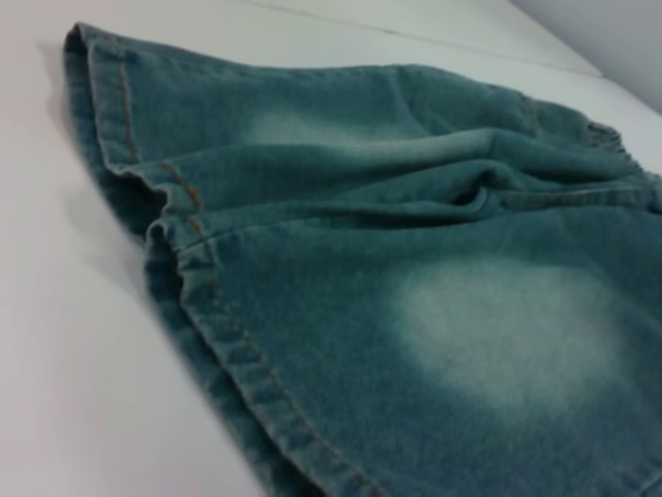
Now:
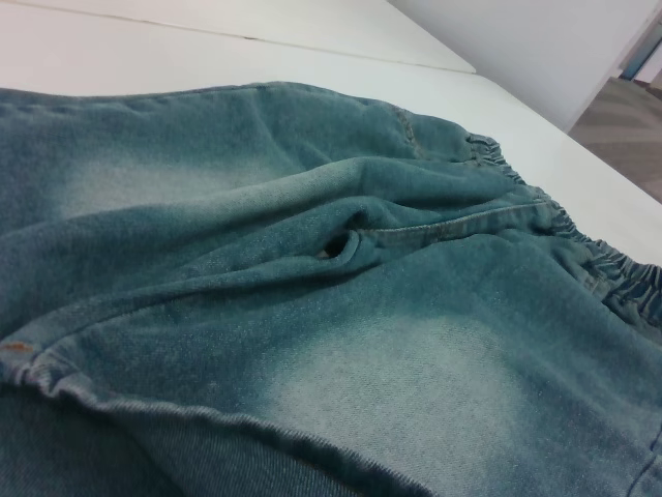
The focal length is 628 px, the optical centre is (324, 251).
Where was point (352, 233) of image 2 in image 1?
[481, 188]
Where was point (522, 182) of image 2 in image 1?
[641, 169]
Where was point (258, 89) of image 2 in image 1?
[397, 70]
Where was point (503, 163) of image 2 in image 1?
[622, 151]
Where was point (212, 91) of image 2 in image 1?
[359, 69]
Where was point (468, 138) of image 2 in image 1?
[589, 125]
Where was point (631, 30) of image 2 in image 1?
out of view
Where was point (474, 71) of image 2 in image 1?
[600, 75]
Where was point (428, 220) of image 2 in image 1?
[550, 188]
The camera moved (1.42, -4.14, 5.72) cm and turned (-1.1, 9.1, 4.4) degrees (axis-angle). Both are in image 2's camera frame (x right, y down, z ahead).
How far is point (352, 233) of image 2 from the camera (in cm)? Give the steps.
In image 1: (481, 188)
Lens distortion: small
With the camera's turn undone = (481, 188) rotated by (1.1, -9.1, -4.4) degrees = (373, 170)
Parallax in y = 170 - 233 = -63 px
Pixels from centre = 170 - 251 = -81 px
Depth = (focal length * move down - pixels from centre * move ahead) / parallax = (628 * (-4.14) - (-81) * 5.72) / (-63) = (-2599.92 - (-463.32)) / (-63) = -2136.6 / (-63) = 33.9 cm
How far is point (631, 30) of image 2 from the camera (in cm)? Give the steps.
In image 1: out of view, so can't triangulate
Depth ≈ 84.6 cm
